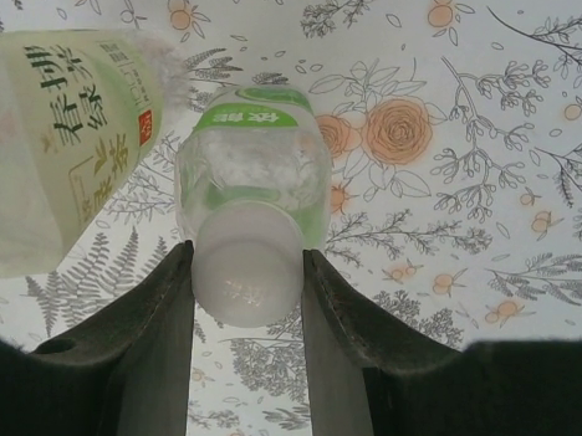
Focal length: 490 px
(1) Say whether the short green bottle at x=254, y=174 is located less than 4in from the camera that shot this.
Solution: No
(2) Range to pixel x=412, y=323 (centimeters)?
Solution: ~33cm
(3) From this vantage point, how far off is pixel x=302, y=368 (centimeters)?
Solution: ~35cm
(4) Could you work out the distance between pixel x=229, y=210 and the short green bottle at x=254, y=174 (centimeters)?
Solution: ~4cm
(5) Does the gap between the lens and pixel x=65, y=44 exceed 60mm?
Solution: Yes
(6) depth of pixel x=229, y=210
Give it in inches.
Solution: ~5in
